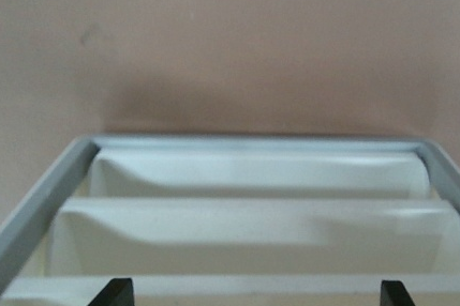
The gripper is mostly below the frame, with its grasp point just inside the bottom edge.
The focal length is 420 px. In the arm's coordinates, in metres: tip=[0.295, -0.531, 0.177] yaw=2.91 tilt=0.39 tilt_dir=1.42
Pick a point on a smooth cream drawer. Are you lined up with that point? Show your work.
Smooth cream drawer: pixel (260, 233)
Going straight down, the gripper lands at: (258, 303)
Gap right in the picture ≈ -0.002 m
Gap up in the picture ≈ -0.043 m (as if seen from straight overhead; perspective puts the point's pixel above the landing spot)
Picture right, in the arm's axes = (cos(yaw), sin(yaw)) = (cos(2.91), sin(2.91)) = (-0.973, 0.230)
Picture up, in the arm's axes = (-sin(yaw), cos(yaw)) = (-0.230, -0.973)
Move = gap right × picture right + gap up × picture up = -0.002 × (-0.973, 0.230) + (-0.043) × (-0.230, -0.973) = (0.012, 0.041) m
Goal = tip + move = (0.295, -0.531) + (0.012, 0.041) = (0.307, -0.490) m
Length of the move = √(0.012² + 0.041²) = 0.043 m
Lined up (within 0.02 m)? 0.043 ≥ 0.02, so no
